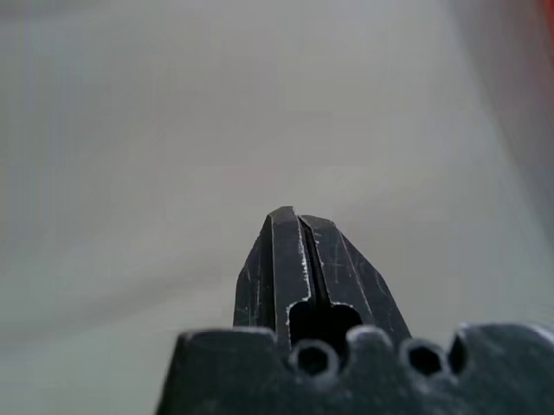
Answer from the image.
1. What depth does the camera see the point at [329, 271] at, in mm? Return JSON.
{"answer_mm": 68}
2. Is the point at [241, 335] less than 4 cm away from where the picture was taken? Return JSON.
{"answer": false}
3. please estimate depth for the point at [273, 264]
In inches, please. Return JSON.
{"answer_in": 2.7}
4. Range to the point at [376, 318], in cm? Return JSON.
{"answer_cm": 6.0}
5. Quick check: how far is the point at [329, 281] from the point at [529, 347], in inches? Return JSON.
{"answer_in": 1.2}
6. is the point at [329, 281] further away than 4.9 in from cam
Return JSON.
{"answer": false}
